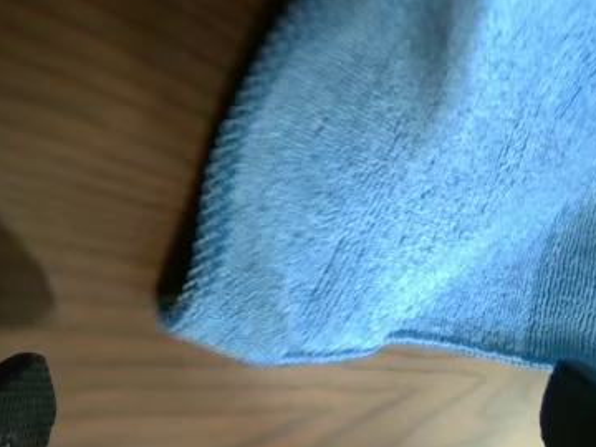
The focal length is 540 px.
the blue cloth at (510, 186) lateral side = right
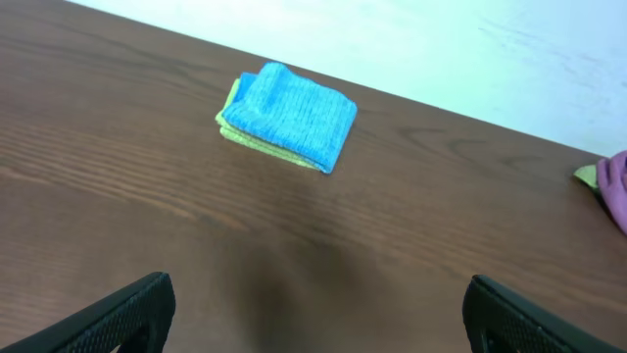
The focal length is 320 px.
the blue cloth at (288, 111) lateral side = left
